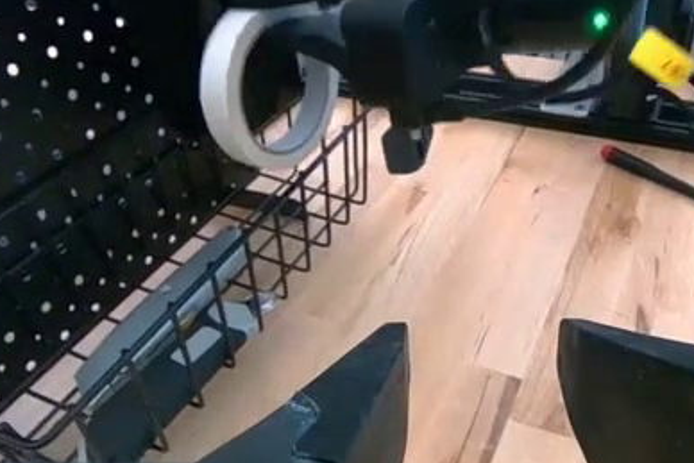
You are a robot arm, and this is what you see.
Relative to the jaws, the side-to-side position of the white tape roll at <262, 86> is 4.5 inches to the left.
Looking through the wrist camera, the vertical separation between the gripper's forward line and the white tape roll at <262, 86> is 1.2 inches up.
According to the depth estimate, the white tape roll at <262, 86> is 13.5 inches from the camera.
